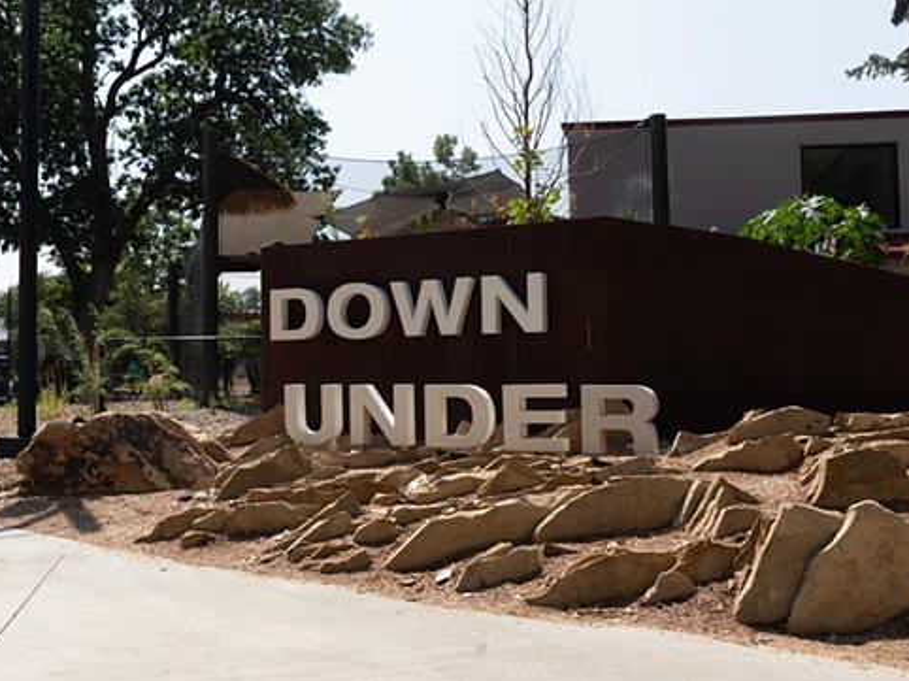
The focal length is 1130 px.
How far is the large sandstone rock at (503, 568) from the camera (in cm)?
528.5
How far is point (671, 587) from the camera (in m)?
4.867
